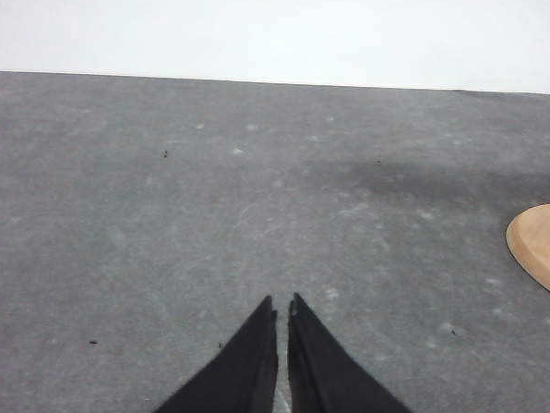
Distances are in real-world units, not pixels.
How far is it from point (x=272, y=262) over to point (x=103, y=379)?
135 millimeters
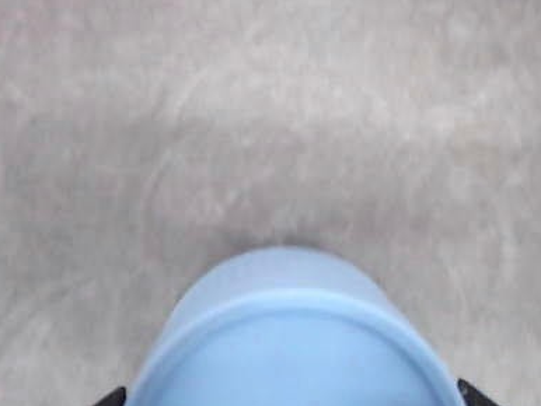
How far is it from point (x=421, y=398) over to point (x=129, y=79)?
160 millimeters
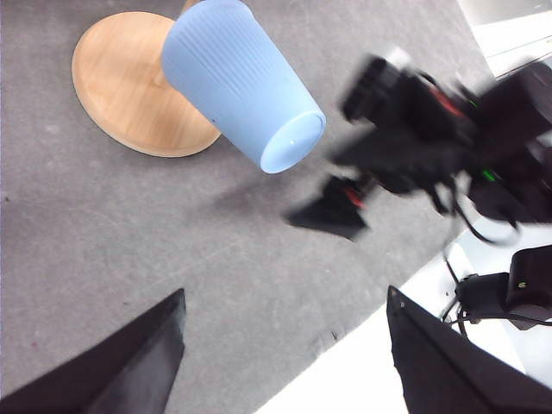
How far is it from point (x=137, y=164) over to point (x=256, y=72)?
167 millimeters
